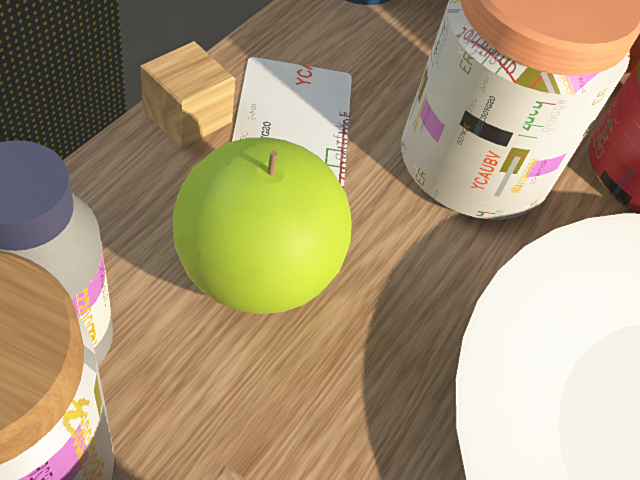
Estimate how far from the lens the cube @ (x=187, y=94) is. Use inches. 12.9
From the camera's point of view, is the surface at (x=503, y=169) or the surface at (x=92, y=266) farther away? surface at (x=503, y=169)
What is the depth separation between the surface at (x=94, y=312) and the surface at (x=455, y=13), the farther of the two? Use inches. 1.7
